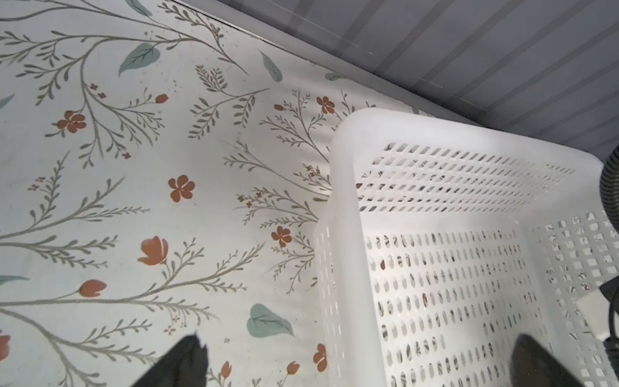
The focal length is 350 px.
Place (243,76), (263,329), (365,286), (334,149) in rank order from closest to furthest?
(365,286)
(334,149)
(263,329)
(243,76)

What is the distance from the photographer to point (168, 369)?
3.50 inches

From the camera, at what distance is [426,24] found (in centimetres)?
33.0

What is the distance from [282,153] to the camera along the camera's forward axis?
0.285m

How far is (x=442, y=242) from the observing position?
1.087 ft

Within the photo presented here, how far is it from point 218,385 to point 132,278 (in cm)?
7.5

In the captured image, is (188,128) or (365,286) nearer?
(365,286)

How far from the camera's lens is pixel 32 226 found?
0.205 m

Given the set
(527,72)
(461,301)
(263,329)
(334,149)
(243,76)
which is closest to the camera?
(334,149)

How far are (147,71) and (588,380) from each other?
467 millimetres

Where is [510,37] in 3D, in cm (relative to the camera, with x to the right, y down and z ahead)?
(21.3, -15.4, 33.4)

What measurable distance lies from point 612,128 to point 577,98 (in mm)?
116

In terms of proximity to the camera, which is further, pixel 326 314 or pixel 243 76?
pixel 243 76

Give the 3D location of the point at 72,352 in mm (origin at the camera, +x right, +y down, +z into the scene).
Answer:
(-113, 71, 197)

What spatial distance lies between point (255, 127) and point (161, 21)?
102 mm

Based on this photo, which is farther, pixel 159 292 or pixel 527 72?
pixel 527 72

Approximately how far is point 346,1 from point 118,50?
0.636 ft

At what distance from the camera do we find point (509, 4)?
299mm

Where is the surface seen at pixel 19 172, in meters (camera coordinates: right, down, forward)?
(-0.152, -0.012, 0.208)

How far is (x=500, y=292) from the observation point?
0.343 m

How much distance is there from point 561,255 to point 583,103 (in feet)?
0.687

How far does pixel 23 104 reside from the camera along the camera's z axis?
0.716ft

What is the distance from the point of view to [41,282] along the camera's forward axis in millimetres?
200
